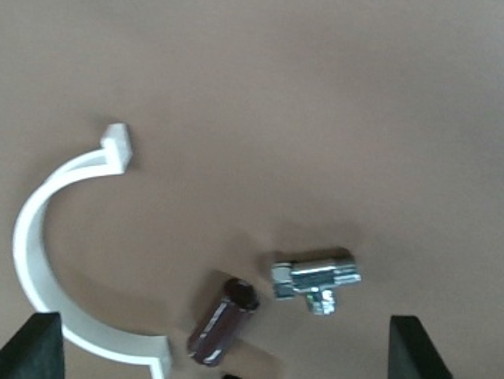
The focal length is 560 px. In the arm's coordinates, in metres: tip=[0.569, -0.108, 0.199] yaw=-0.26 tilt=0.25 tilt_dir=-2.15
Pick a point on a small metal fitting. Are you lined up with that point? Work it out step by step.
Small metal fitting: at (314, 279)
Going straight down, the gripper lands at: (268, 130)
Offset right in the image ≈ 0.031 m
Offset up in the image ≈ -0.100 m
Image right, in the arm's axes = (cos(yaw), sin(yaw)) = (cos(-0.26), sin(-0.26)) = (0.966, -0.257)
Image up, in the arm's axes = (-sin(yaw), cos(yaw)) = (0.257, 0.966)
Move = offset right * image right + offset up * image up = 0.031 * (0.966, -0.257) + (-0.100) * (0.257, 0.966) = (0.004, -0.105) m
Target = tip + move = (0.569, -0.108) + (0.004, -0.105) = (0.573, -0.213) m
Length of the move = sqrt(0.004^2 + (-0.105)^2) = 0.105 m
Lined up (within 0.02 m)? 0.105 >= 0.02, so no
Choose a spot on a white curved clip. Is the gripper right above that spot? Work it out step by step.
White curved clip: at (33, 263)
Going straight down, the gripper lands at: (268, 130)
Offset right in the image ≈ -0.170 m
Offset up in the image ≈ -0.098 m
Image right, in the arm's axes = (cos(yaw), sin(yaw)) = (cos(-0.26), sin(-0.26)) = (0.966, -0.257)
Image up, in the arm's axes = (-sin(yaw), cos(yaw)) = (0.257, 0.966)
Move = offset right * image right + offset up * image up = -0.170 * (0.966, -0.257) + (-0.098) * (0.257, 0.966) = (-0.189, -0.051) m
Target = tip + move = (0.569, -0.108) + (-0.189, -0.051) = (0.380, -0.159) m
Length of the move = sqrt((-0.189)^2 + (-0.051)^2) = 0.196 m
Lined up (within 0.02 m)? 0.196 >= 0.02, so no
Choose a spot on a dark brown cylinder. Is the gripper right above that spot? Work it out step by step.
Dark brown cylinder: at (222, 319)
Going straight down, the gripper lands at: (268, 130)
Offset right in the image ≈ -0.033 m
Offset up in the image ≈ -0.132 m
Image right, in the arm's axes = (cos(yaw), sin(yaw)) = (cos(-0.26), sin(-0.26)) = (0.966, -0.257)
Image up, in the arm's axes = (-sin(yaw), cos(yaw)) = (0.257, 0.966)
Move = offset right * image right + offset up * image up = -0.033 * (0.966, -0.257) + (-0.132) * (0.257, 0.966) = (-0.066, -0.119) m
Target = tip + move = (0.569, -0.108) + (-0.066, -0.119) = (0.503, -0.227) m
Length of the move = sqrt((-0.066)^2 + (-0.119)^2) = 0.136 m
Lined up (within 0.02 m)? 0.136 >= 0.02, so no
